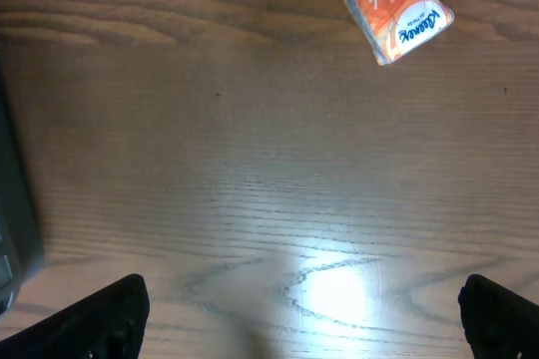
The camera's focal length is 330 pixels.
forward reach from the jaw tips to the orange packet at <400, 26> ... 16.0 centimeters
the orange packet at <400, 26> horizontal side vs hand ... right
